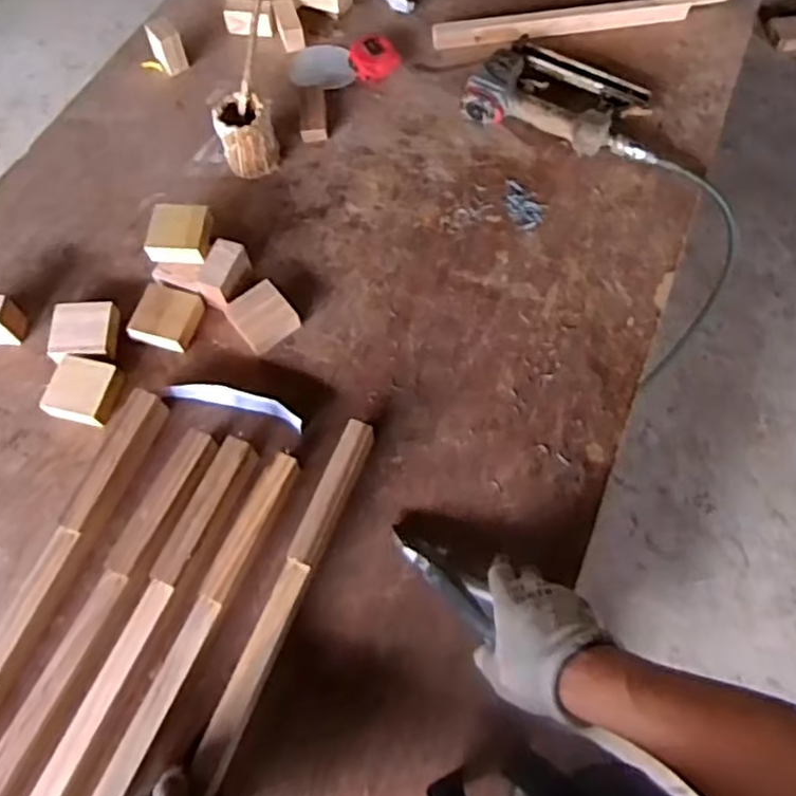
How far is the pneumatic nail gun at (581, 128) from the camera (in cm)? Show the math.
Opposite edges: (484, 61), (649, 111)
Physical size ≈ 23.6 cm
Size in the image = √((649 - 484)² + (111 - 61)²) = 172 px
Focal length ≈ 700 px
Distance from the camera = focal length · physical size / size in the image = 700 · 23.6 / 172 = 96.0 cm
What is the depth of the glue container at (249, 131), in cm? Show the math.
Opposite edges: (235, 92), (256, 179)
Physical size ≈ 11.4 cm
Size in the image = √((256 - 235)² + (179 - 92)²) = 89 px
Distance from the camera = focal length · physical size / size in the image = 700 · 11.4 / 89 = 89.7 cm
